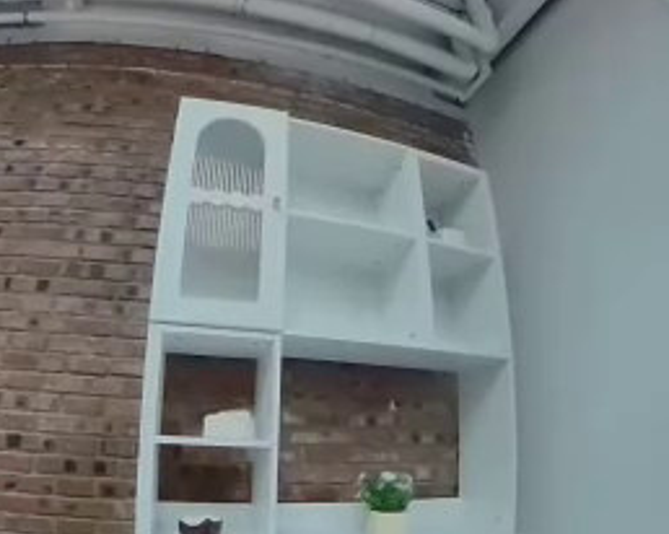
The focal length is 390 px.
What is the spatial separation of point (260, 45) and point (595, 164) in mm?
1296

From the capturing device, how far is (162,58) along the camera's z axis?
148.5 centimetres

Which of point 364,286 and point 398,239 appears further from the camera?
point 364,286

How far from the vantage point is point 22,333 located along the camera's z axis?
0.896 meters

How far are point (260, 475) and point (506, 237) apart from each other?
1.122 m

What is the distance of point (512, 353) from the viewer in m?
1.161

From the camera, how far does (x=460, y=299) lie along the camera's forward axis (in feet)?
4.326

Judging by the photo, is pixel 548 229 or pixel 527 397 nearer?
pixel 527 397

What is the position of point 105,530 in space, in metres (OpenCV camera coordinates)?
(-0.609, 0.674, 0.764)

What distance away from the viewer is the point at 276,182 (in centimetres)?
101.4

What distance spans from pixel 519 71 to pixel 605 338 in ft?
3.830

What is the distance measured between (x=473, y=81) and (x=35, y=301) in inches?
74.37

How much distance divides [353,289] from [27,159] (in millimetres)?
1172

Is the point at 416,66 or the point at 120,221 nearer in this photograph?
the point at 120,221

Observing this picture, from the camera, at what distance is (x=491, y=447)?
1.066 m

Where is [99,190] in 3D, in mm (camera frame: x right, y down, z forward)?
(-736, -282, 1161)

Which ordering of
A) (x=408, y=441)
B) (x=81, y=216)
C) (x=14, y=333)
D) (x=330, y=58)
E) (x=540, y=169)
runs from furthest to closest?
1. (x=330, y=58)
2. (x=540, y=169)
3. (x=408, y=441)
4. (x=81, y=216)
5. (x=14, y=333)

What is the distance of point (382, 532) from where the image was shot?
83.0 centimetres

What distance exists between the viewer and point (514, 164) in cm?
147.6

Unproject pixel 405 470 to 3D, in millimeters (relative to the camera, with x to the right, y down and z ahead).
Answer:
(254, 652, 1169)

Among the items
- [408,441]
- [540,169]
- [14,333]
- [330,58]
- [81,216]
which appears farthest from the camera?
[330,58]

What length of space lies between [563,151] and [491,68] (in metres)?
0.698

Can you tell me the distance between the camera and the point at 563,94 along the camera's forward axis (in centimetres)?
134.9
